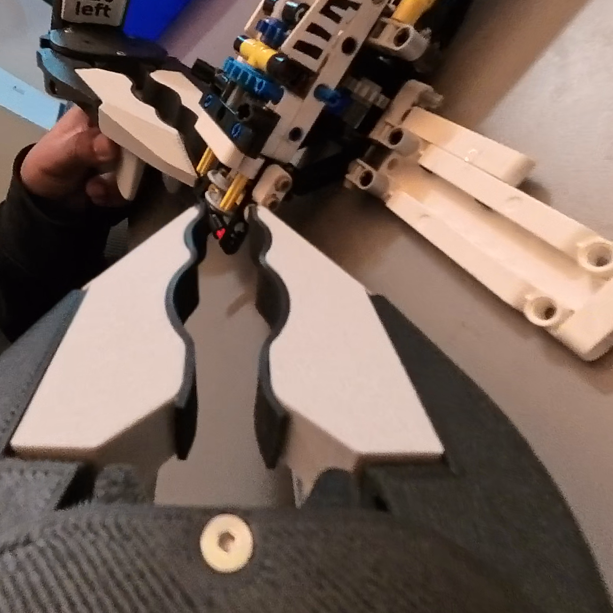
**For this photo, is the spot at (533, 589) or the spot at (7, 4) closer to the camera?**
the spot at (533, 589)

**How far does the spot at (599, 531) lie from the point of view of this shot?**
10.7 cm

**Ranking the spot at (9, 417) and the spot at (549, 192) by distance from the camera, which comes out farther?**
the spot at (549, 192)

**Which is further off, the spot at (79, 433) or the spot at (603, 473)?**
the spot at (603, 473)

**Estimate how far the spot at (599, 531) lies from the spot at (603, 473) in the physical scene.**
1.1 cm

